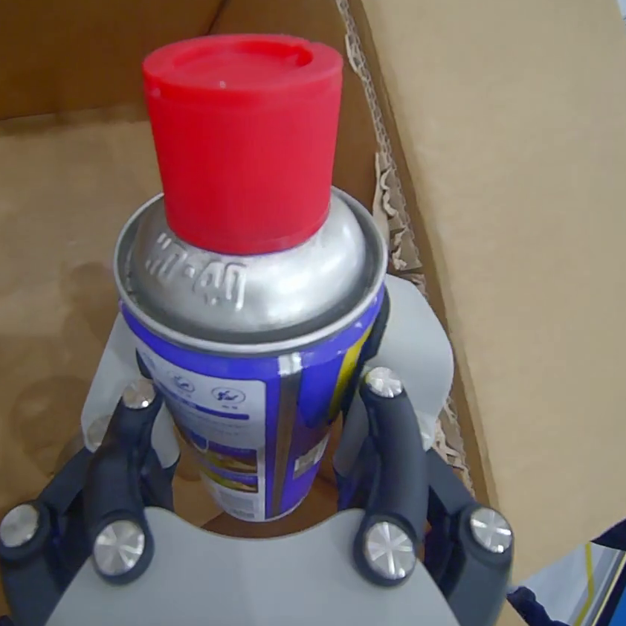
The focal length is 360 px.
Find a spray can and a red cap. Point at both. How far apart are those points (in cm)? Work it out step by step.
Spray can: at (248, 276), depth: about 6.8 cm
Red cap: at (241, 112), depth: about 5.2 cm
Difference across the image: about 2.3 cm
Depth difference = 6.8 - 5.2 = 1.6 cm
Total distance = sqrt(difference across the image^2 + depth difference^2) = sqrt(2.3^2 + 1.6^2) = 2.8 cm
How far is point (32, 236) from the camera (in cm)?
20.1
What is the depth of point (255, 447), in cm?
9.3
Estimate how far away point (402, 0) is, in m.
0.120
